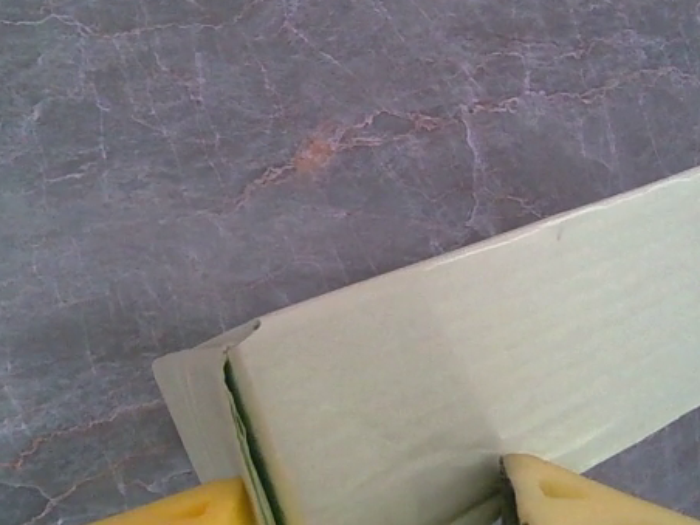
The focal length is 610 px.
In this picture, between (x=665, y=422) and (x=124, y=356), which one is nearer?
(x=665, y=422)

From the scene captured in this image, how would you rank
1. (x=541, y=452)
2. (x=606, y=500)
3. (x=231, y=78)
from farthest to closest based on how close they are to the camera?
1. (x=231, y=78)
2. (x=541, y=452)
3. (x=606, y=500)

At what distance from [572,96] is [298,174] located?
123 millimetres

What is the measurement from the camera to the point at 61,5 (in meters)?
0.17

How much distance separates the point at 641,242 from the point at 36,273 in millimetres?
148

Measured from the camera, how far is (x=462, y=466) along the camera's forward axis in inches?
3.61

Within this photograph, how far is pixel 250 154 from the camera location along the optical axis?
19.0 cm

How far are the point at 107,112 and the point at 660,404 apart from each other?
159 mm

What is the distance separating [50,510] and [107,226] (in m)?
0.08

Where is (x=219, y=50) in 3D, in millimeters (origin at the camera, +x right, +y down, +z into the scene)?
(-41, -66, 191)

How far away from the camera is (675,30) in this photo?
0.28 metres

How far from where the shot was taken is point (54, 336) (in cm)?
16.4

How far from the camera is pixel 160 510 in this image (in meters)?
0.08

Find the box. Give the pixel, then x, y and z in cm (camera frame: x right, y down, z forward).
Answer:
(570, 316), at (3.8, 0.9, 10.3)

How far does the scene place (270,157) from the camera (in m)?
0.19

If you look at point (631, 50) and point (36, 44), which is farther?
point (631, 50)

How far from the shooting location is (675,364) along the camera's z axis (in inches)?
4.32

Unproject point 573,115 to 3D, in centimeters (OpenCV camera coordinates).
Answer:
(9.0, -5.9, 24.4)
